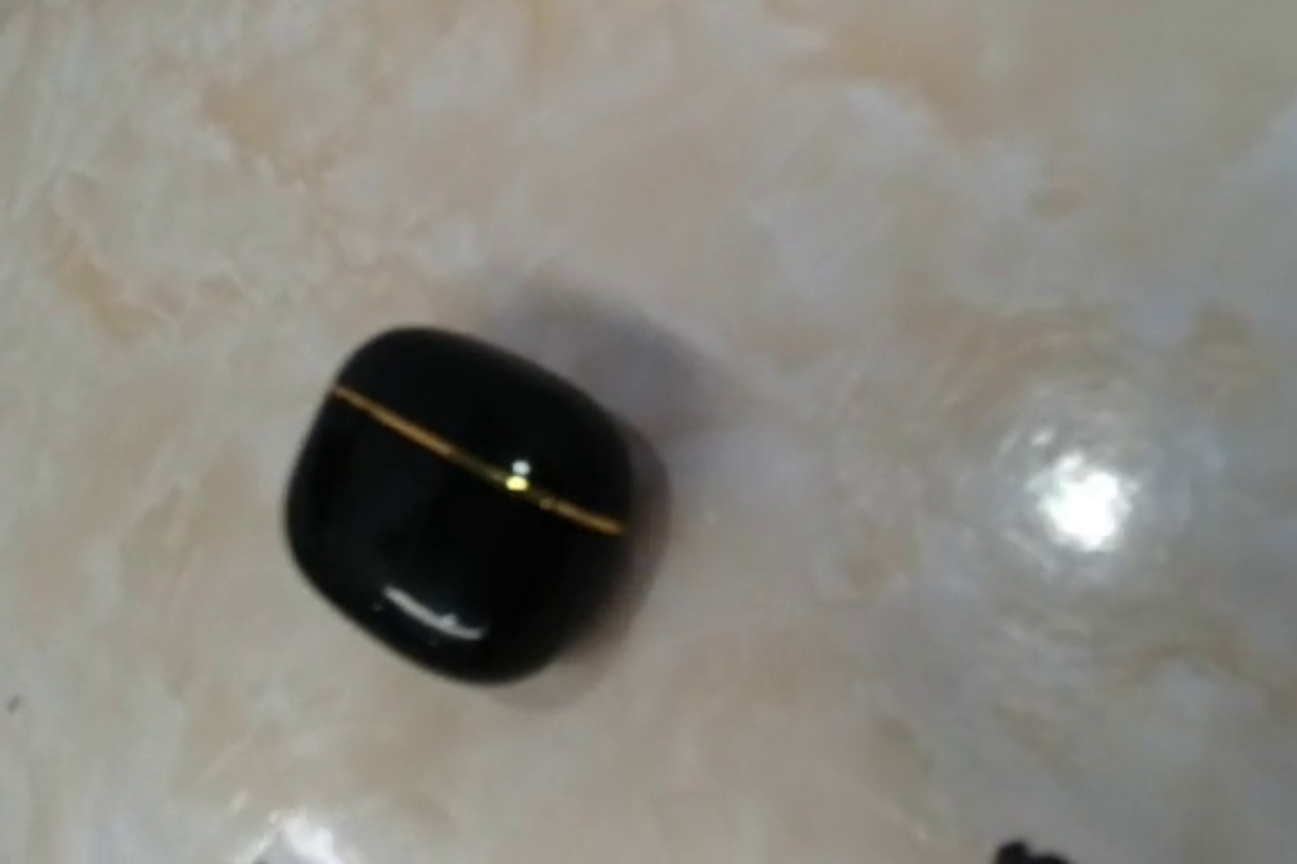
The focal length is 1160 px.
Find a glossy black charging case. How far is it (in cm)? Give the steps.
Position in the image: (461, 482)
Endpoints: (392, 646), (533, 365)
Apparent size = √((533 − 392)² + (646 − 365)²) = 314 px
Real size ≈ 4.3 cm
Distance from the camera = focal length × real size / apparent size = 1160 × 4.3 / 314 = 15.9 cm
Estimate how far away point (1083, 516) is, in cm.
13.1
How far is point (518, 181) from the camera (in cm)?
19.2
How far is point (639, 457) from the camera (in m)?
0.165
